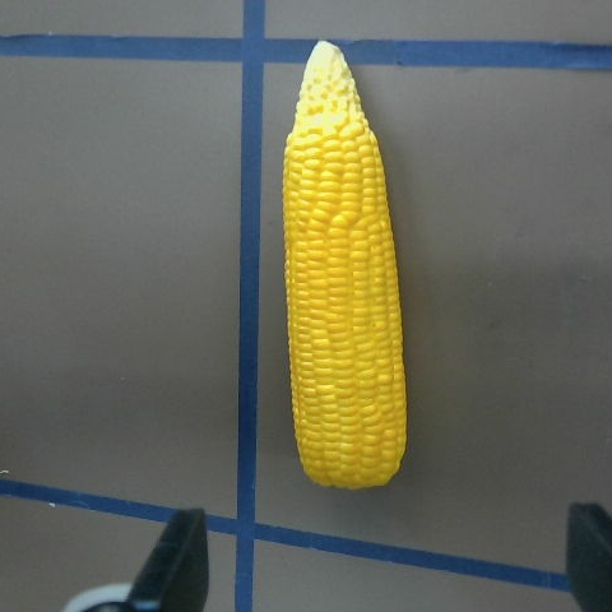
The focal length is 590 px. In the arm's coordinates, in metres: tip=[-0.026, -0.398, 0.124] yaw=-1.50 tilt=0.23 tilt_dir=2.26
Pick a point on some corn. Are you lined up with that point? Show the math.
Corn: pixel (348, 389)
Where the gripper would land: (406, 393)
Error right in the image ≈ -0.022 m
Error up in the image ≈ 0.007 m
Image right, in the arm's axes = (cos(yaw), sin(yaw)) = (cos(-1.50), sin(-1.50)) = (0.071, -0.997)
Image up, in the arm's axes = (-sin(yaw), cos(yaw)) = (0.997, 0.071)
Move = error right × image right + error up × image up = -0.022 × (0.071, -0.997) + 0.007 × (0.997, 0.071) = (0.005, 0.022) m
Goal = tip + move = (-0.026, -0.398) + (0.005, 0.022) = (-0.021, -0.376) m
Distance to move = √(0.005² + 0.022²) = 0.023 m
Lined up (within 0.02 m)? 0.023 ≥ 0.02, so no
